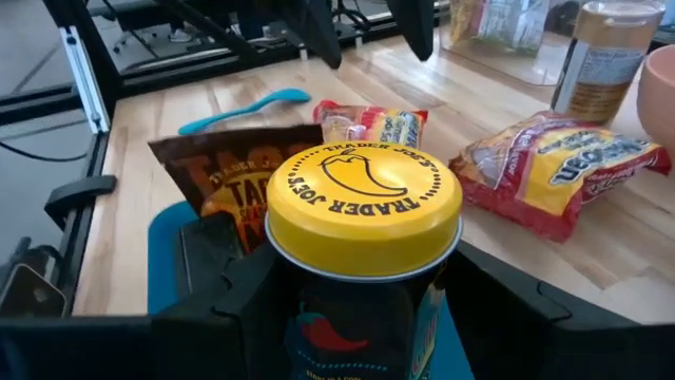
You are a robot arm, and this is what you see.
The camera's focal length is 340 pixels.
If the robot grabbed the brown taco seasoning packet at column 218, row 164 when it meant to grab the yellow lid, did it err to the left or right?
Left.
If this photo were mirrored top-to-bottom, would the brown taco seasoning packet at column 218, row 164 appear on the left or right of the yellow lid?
Left.
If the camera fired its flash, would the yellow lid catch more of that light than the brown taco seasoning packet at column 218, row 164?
Yes.
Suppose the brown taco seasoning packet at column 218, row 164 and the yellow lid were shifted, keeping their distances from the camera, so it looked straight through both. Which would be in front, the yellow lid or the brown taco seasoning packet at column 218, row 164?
The yellow lid.
